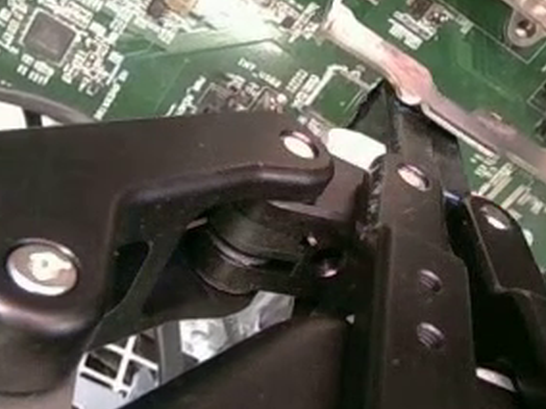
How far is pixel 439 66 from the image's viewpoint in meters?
0.200

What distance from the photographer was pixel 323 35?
199 mm

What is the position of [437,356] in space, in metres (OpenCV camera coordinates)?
(0.017, 0.016, 0.079)

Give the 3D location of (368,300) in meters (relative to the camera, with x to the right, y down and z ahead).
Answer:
(0.011, 0.011, 0.087)

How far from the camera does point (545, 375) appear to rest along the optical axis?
0.086m

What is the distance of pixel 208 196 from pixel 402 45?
114mm

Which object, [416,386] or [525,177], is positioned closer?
[416,386]

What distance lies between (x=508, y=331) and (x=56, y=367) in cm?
5.7

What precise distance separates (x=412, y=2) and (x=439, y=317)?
124 millimetres

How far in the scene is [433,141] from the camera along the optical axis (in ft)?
0.477

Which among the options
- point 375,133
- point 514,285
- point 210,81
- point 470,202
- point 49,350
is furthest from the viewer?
point 210,81

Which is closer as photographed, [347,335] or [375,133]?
[347,335]

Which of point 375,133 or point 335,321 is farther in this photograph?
point 375,133

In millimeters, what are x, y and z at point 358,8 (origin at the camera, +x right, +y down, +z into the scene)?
(22, -50, 193)

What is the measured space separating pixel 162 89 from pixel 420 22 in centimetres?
7.2

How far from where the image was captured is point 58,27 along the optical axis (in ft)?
0.662

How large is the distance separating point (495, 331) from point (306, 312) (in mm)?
28

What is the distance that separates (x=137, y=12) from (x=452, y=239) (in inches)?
4.45

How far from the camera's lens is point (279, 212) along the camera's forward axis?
4.41 inches

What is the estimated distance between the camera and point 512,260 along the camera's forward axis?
4.50 inches

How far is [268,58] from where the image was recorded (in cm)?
20.3

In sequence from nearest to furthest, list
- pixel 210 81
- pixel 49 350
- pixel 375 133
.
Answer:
pixel 49 350, pixel 375 133, pixel 210 81

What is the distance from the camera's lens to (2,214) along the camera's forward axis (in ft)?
0.247
